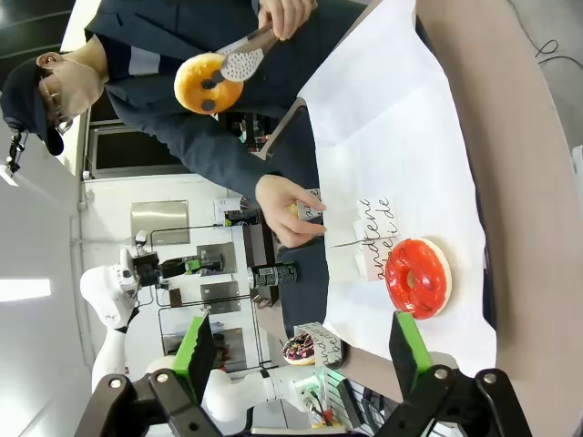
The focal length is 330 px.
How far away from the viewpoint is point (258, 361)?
12.722 feet

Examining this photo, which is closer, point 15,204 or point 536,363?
point 536,363

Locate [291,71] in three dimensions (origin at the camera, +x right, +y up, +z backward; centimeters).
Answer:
(0.0, 34.0, -67.7)

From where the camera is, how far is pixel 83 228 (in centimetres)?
356.4

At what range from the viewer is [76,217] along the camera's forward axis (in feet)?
11.372

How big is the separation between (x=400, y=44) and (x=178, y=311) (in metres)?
3.893

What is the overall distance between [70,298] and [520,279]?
13.226ft

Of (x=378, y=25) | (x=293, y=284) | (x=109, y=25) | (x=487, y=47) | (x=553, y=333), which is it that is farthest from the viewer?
(x=293, y=284)

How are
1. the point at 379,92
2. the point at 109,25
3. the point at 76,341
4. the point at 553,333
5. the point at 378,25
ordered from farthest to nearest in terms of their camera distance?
the point at 76,341 → the point at 109,25 → the point at 379,92 → the point at 378,25 → the point at 553,333

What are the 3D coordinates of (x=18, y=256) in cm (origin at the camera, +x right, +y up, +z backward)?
(-242.7, -27.8, -219.7)

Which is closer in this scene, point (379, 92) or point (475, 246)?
point (475, 246)

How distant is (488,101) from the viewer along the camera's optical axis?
0.264 metres

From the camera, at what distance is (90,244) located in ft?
11.738

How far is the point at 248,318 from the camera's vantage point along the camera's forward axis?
12.874 feet

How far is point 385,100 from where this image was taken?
396 millimetres

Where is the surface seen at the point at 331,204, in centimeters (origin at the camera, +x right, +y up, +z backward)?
(6.2, 3.3, -52.2)

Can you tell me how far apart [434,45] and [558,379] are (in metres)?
0.370

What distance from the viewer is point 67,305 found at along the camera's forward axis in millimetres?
3020

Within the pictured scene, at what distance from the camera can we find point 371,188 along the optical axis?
44.6 centimetres

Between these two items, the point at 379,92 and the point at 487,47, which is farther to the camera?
the point at 379,92

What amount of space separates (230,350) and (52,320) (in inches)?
83.89

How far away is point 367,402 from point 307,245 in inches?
17.90

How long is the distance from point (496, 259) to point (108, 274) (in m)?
0.862
